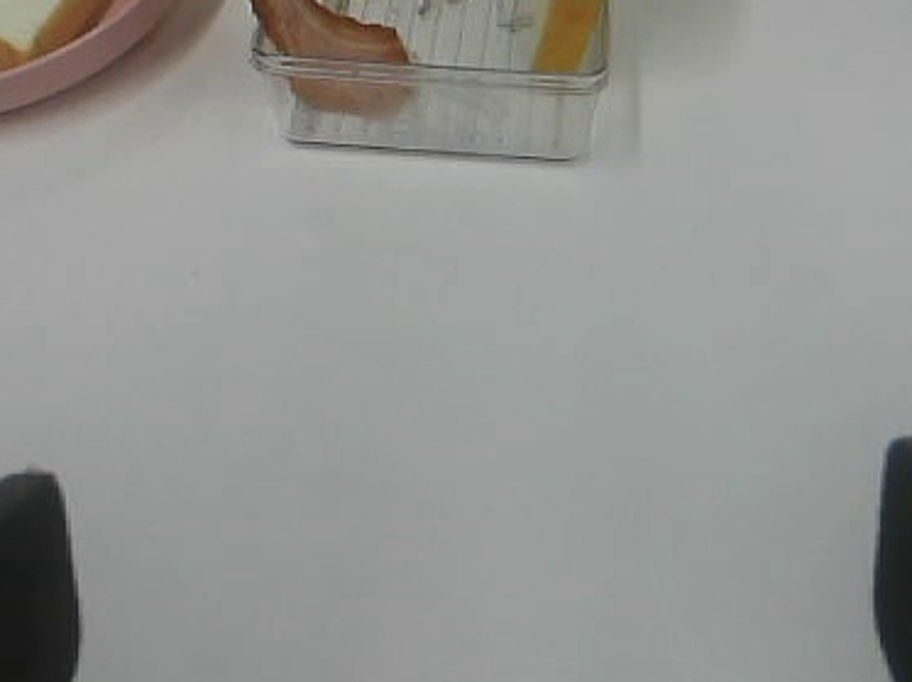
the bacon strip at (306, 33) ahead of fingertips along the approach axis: 14 inches
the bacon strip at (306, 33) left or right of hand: left
